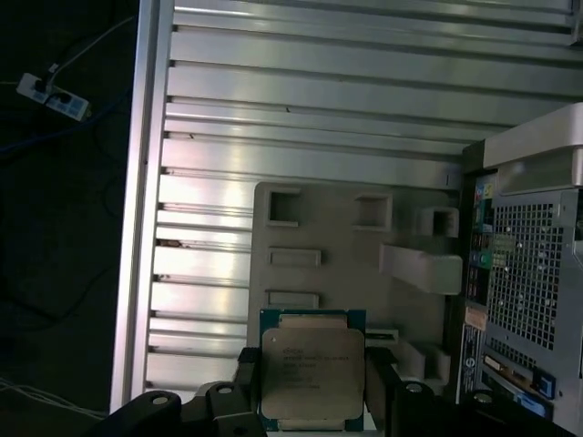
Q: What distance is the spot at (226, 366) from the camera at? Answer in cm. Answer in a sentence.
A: From where the picture was taken, the spot at (226, 366) is about 40.1cm away.
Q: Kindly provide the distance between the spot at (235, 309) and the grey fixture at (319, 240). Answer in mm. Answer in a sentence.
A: From the spot at (235, 309) to the grey fixture at (319, 240) it is 120mm.
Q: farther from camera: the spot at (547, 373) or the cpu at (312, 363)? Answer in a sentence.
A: Comparing how far the spot at (547, 373) and the cpu at (312, 363) are from the camera, the farther is the spot at (547, 373).
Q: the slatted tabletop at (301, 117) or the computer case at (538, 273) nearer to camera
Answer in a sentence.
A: Looking at the slatted tabletop at (301, 117) and the computer case at (538, 273), the camera sits closer to the computer case.
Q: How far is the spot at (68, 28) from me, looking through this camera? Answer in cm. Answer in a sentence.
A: The z-distance from the camera to the spot at (68, 28) is 121.3cm.
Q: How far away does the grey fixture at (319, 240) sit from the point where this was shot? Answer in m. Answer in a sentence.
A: Along the camera's viewing axis, the grey fixture at (319, 240) is 0.395m out.
